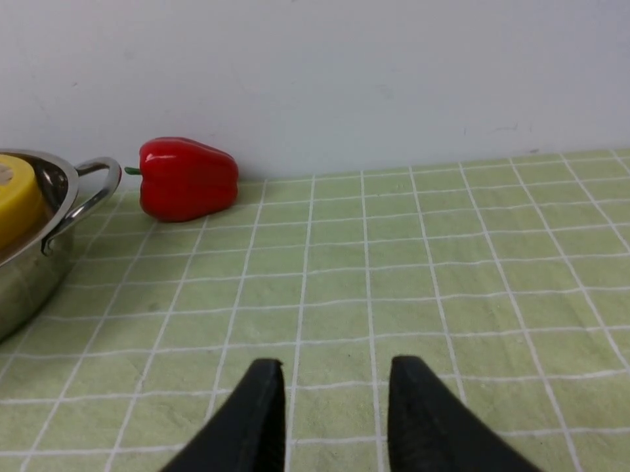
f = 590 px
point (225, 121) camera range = 551 millimetres
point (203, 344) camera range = 378 millimetres
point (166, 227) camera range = 520 millimetres
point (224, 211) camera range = 534 millimetres
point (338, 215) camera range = 502 millimetres
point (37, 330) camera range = 411 millimetres
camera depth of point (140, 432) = 320 millimetres
